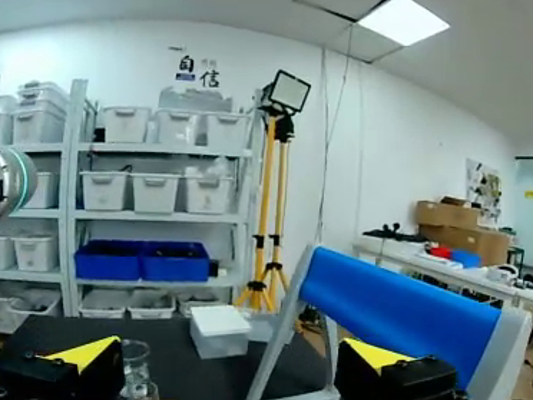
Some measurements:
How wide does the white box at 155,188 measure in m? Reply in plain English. The true width of the white box at 155,188 is 0.25 m.
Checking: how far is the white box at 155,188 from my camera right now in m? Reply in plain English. The white box at 155,188 appears at a camera distance of 1.70 m.
